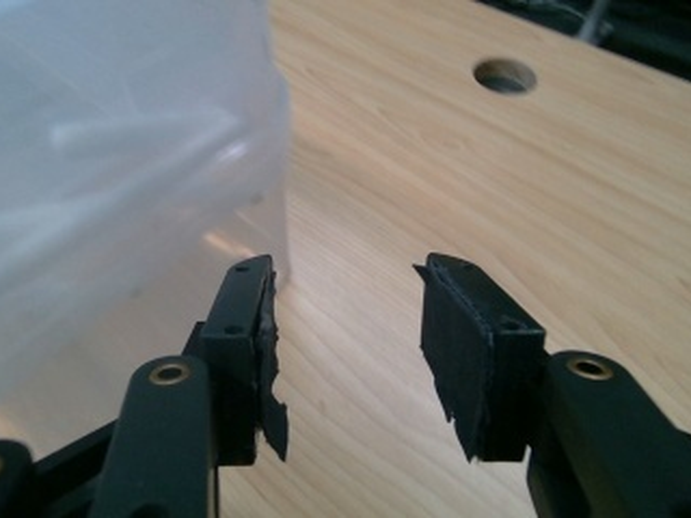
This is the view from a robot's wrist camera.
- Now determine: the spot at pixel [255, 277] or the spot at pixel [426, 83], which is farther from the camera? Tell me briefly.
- That's the spot at pixel [426, 83].
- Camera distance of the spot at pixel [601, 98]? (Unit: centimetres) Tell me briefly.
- Approximately 37.0 cm.
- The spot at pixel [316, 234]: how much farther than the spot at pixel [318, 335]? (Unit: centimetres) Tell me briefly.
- by 3.9 cm
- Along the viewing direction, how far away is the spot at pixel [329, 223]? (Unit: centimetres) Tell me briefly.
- Roughly 29.0 cm.
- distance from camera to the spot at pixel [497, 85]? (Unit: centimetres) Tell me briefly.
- The depth is 38.4 cm.
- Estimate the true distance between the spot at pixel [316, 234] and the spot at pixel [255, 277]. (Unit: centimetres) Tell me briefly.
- Roughly 19.3 cm.
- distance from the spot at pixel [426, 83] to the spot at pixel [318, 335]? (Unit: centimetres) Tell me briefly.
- About 23.4 cm.
